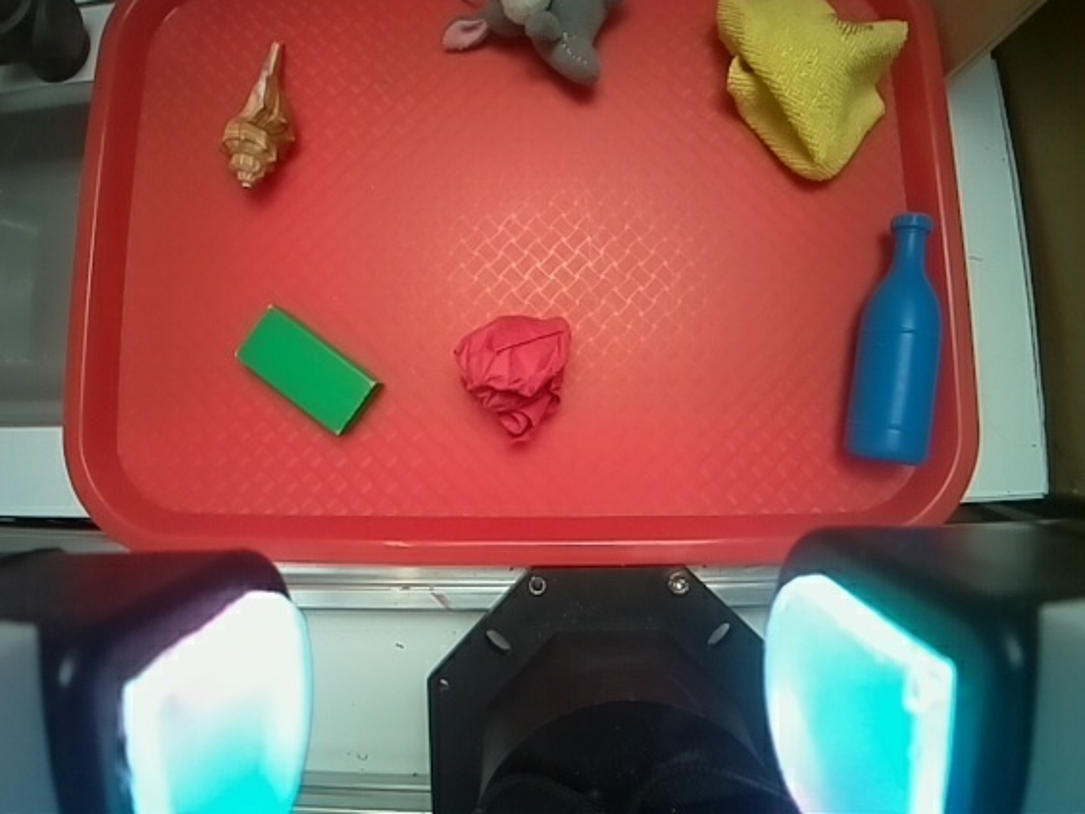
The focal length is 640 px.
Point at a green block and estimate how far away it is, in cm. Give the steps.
Position in the image: (308, 370)
Opposite edges: (252, 329), (361, 411)
Size in the image = √((361 − 252)² + (411 − 329)²) = 136 px
Actual size ≈ 6.3 cm
Depth = focal length × actual size / size in the image = 640 × 6.3 / 136 = 29.6 cm
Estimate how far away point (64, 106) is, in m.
0.327
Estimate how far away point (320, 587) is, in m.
0.293
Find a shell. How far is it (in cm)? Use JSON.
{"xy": [256, 124], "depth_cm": 28.4}
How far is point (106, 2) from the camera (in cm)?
33.2
